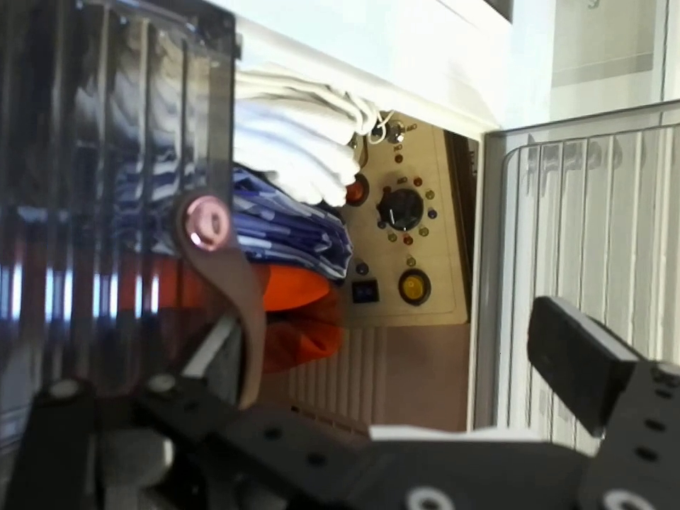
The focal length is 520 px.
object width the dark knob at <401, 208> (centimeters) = 3.0
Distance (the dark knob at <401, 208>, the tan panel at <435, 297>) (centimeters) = 6.2
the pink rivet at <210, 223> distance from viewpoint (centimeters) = 16.6
